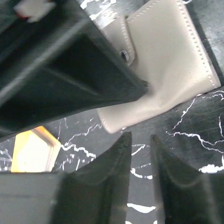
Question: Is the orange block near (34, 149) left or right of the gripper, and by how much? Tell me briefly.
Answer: Something like 12.9 cm to the left.

